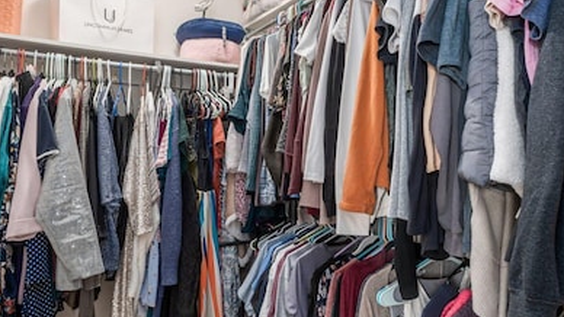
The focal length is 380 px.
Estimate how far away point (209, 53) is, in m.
2.035
